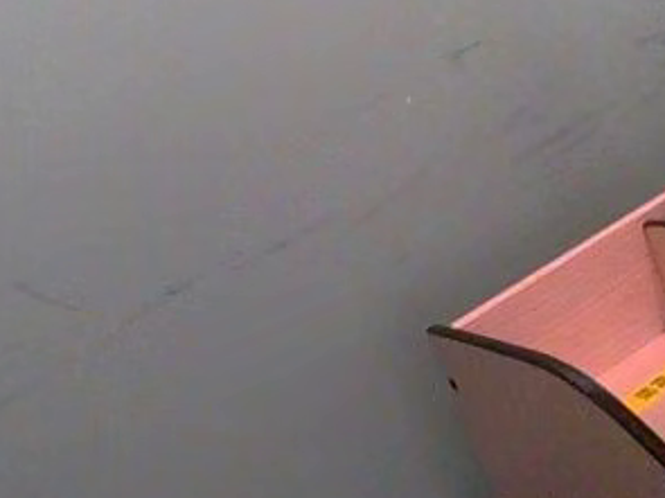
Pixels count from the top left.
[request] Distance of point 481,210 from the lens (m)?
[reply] 0.500
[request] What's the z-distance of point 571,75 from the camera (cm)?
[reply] 51.5
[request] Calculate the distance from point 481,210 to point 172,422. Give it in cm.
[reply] 20.3
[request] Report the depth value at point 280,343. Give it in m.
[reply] 0.462
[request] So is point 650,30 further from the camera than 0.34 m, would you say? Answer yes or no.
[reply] Yes.
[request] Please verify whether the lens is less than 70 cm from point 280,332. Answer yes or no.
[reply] Yes.
